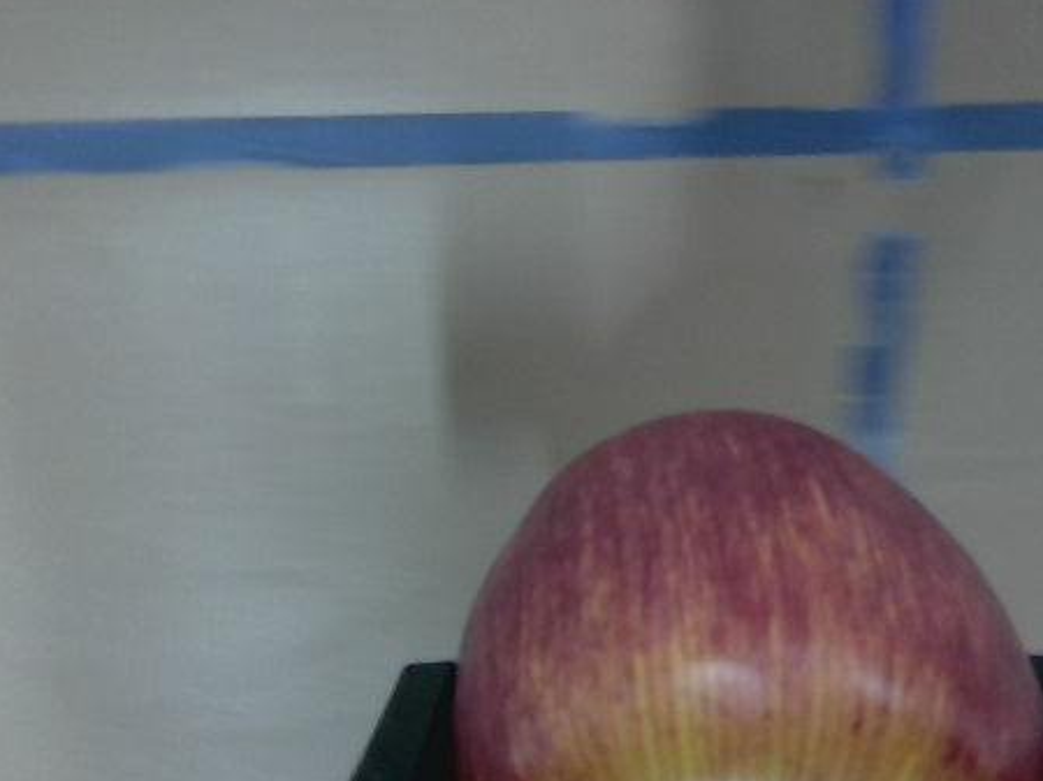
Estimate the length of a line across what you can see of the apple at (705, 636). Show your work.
Physical size ≈ 7.6 cm
Endpoints: (464, 636), (1016, 636)
Apparent size = 1016 − 464 = 552 px
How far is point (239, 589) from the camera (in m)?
0.242
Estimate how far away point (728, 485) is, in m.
0.147
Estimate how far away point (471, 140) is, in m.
0.227
